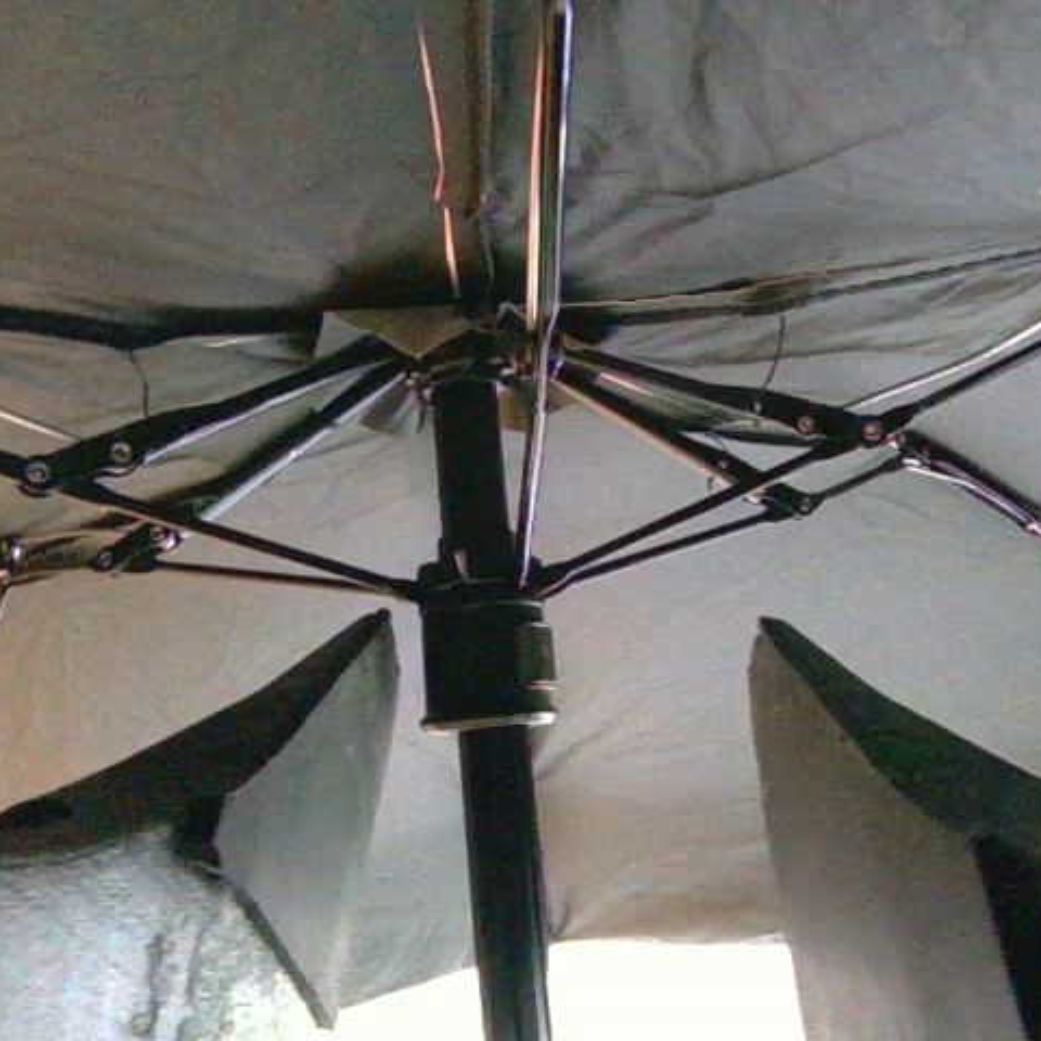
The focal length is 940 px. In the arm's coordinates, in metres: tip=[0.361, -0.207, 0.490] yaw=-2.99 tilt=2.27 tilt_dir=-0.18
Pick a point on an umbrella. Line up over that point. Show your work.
Umbrella: at (990, 265)
Spot straight below the gripper: (574, 639)
Offset right in the picture ≈ -0.009 m (measured parallel to the ground, though from here the point appears right of the landing spot)
Offset up in the picture ≈ 0.019 m
Picture right, in the arm's axes = (cos(yaw), sin(yaw)) = (cos(-2.99), sin(-2.99)) = (-0.989, -0.151)
Picture up, in the arm's axes = (-sin(yaw), cos(yaw)) = (0.151, -0.989)
Move = offset right * picture right + offset up * picture up = -0.009 * (-0.989, -0.151) + 0.019 * (0.151, -0.989) = (0.012, -0.017) m
New position = tip + move = (0.361, -0.207) + (0.012, -0.017) = (0.373, -0.224) m
Length of the move = sqrt(0.012^2 + (-0.017)^2) = 0.021 m
Already lined up (within 0.02 m)? 0.021 >= 0.02, so no
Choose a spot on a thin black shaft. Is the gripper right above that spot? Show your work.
Thin black shaft: at (467, 410)
Spot straight below the gripper: (574, 639)
Offset right in the picture ≈ -0.049 m
Offset up in the picture ≈ 0.009 m
Picture right, in the arm's axes = (cos(yaw), sin(yaw)) = (cos(-2.99), sin(-2.99)) = (-0.989, -0.151)
Picture up, in the arm's axes = (-sin(yaw), cos(yaw)) = (0.151, -0.989)
Move = offset right * picture right + offset up * picture up = -0.049 * (-0.989, -0.151) + 0.009 * (0.151, -0.989) = (0.050, -0.002) m
New position = tip + move = (0.361, -0.207) + (0.050, -0.002) = (0.411, -0.209) m
Length of the move = sqrt(0.050^2 + (-0.002)^2) = 0.050 m
Lined up (within 0.02 m)? 0.050 >= 0.02, so no
